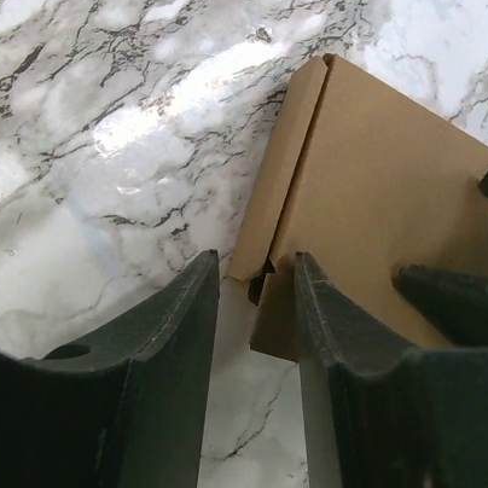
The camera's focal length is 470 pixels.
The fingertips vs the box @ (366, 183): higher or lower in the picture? lower
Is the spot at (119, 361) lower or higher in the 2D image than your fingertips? lower
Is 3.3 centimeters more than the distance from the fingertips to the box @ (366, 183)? no
